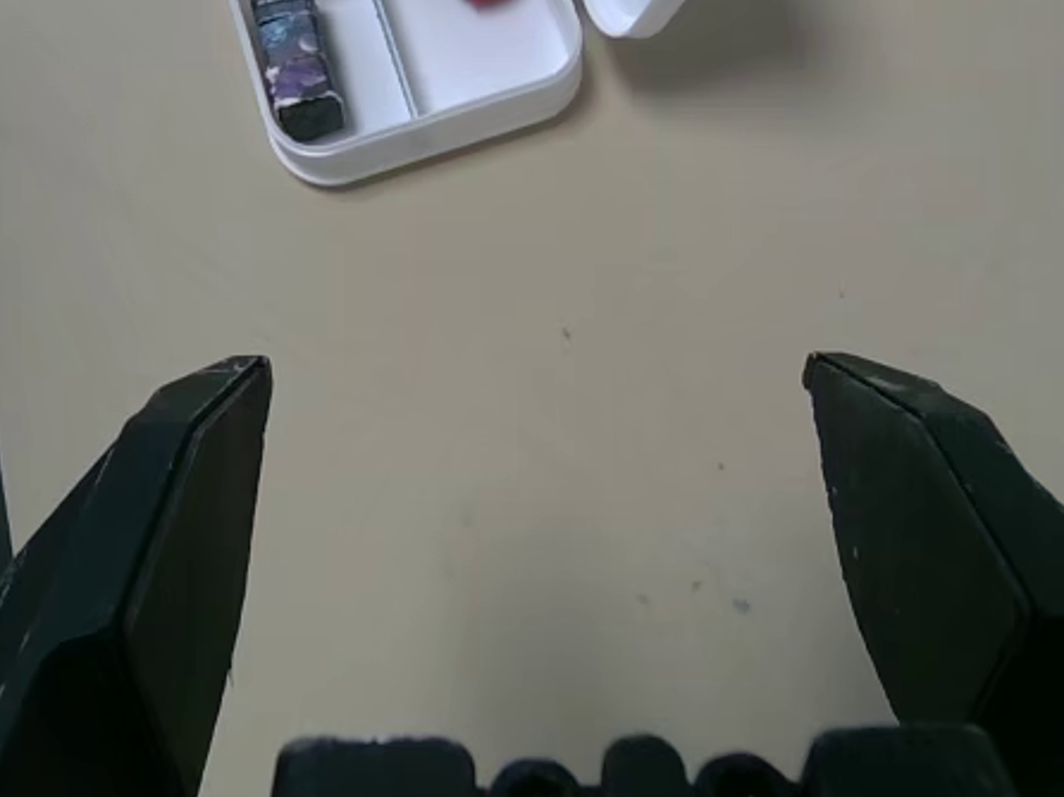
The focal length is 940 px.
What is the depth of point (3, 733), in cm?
6.7
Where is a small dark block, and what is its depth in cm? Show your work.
Location: (294, 58)
Edges: (261, 70), (327, 51)
Apparent span = sqrt((327 - 261)**2 + (70 - 51)**2) = 69 px
Physical span ~ 1.8 cm
Distance = focal length * physical span / apparent span = 940 * 1.8 / 69 = 24.5 cm
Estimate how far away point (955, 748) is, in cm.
6.2
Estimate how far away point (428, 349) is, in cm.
23.6
